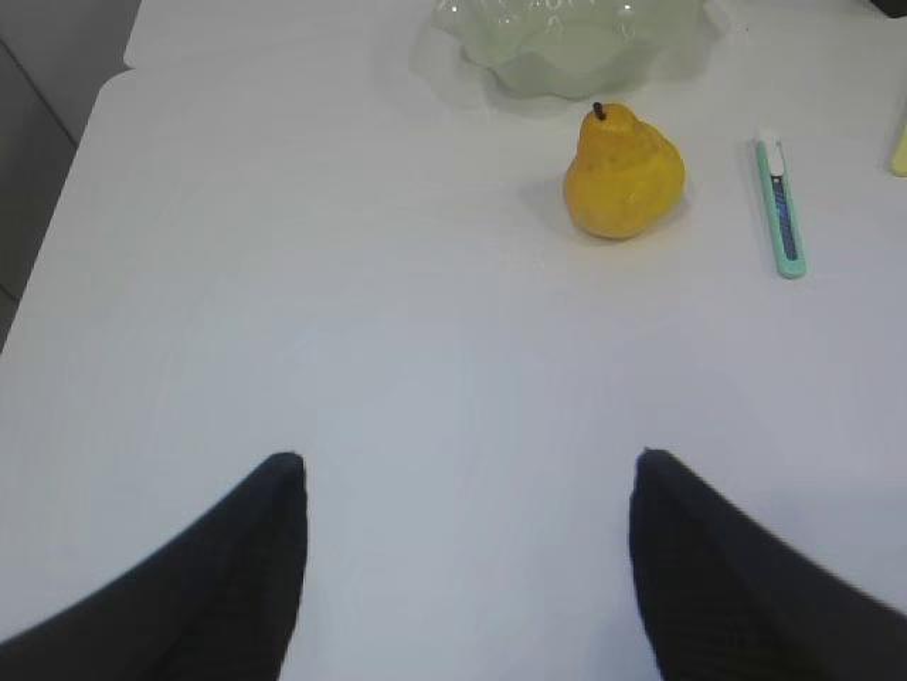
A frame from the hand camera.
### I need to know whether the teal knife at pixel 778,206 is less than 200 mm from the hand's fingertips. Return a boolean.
False

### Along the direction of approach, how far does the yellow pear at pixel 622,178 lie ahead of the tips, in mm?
Approx. 316 mm.

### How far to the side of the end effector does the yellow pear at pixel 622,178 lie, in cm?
Right by 9.6 cm.

